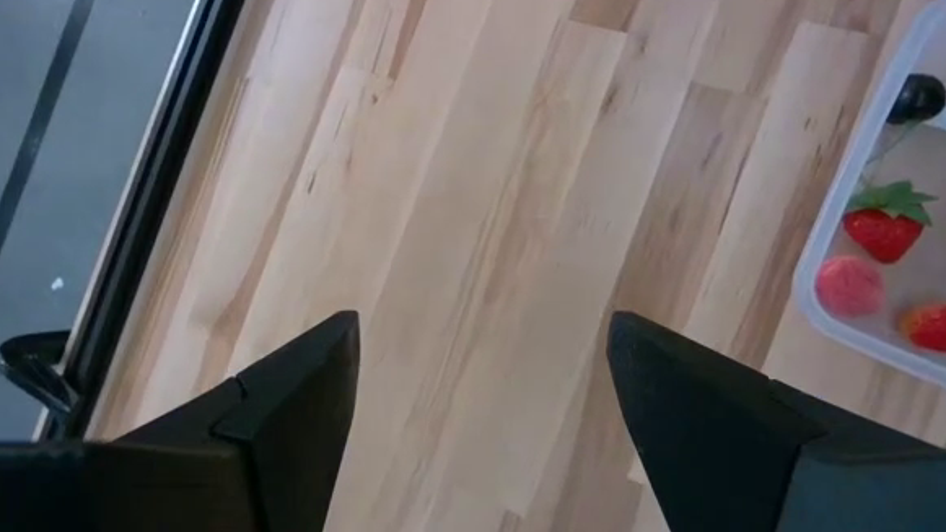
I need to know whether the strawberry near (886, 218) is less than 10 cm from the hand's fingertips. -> no
